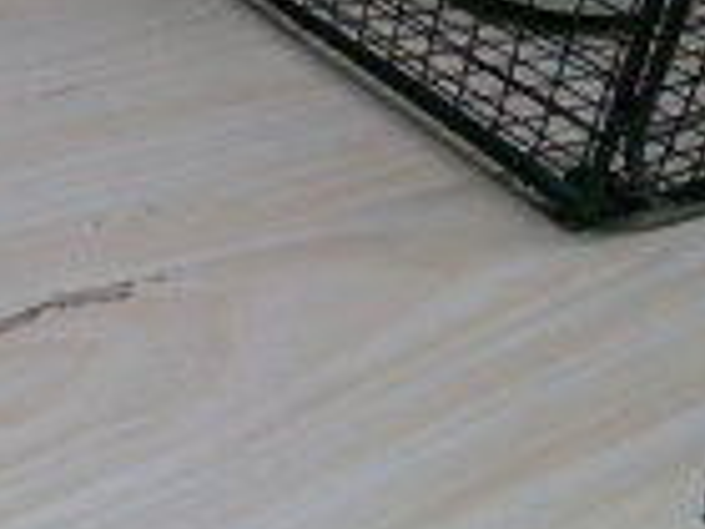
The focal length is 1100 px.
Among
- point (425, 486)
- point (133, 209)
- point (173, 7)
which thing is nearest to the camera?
point (425, 486)

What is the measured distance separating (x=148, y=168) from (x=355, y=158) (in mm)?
53

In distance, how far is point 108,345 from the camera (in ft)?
0.70

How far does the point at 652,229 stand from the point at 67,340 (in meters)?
0.14

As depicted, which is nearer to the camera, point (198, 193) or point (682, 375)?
point (682, 375)

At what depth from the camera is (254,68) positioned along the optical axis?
0.32 metres

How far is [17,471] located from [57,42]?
17.2 centimetres

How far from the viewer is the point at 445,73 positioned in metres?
0.33

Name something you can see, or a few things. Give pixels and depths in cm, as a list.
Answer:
- basket (631,123): 26.6 cm

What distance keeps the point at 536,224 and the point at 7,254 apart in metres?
0.12

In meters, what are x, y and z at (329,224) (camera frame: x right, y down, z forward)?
(-0.006, -0.009, 0.260)

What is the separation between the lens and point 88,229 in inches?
9.64

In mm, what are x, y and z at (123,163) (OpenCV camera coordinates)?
(-57, -25, 269)

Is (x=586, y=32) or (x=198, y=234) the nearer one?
(x=198, y=234)

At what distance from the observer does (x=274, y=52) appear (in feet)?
1.08

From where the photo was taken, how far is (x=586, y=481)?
206 mm

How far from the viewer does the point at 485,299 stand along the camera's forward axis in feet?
0.80

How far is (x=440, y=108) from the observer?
0.976 feet
